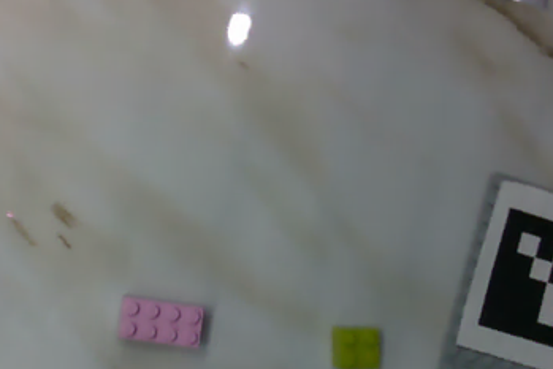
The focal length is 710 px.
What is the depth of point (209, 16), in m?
0.287
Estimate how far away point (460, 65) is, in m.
0.299
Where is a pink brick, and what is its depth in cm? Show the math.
Pixel: (157, 322)
Edges: (121, 316), (201, 328)
Size in the image = √((201 - 121)² + (328 - 316)²) = 81 px
Actual size ≈ 3.1 cm
Distance from the camera = focal length · actual size / size in the image = 710 · 3.1 / 81 = 27.2 cm
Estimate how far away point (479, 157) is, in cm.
29.9
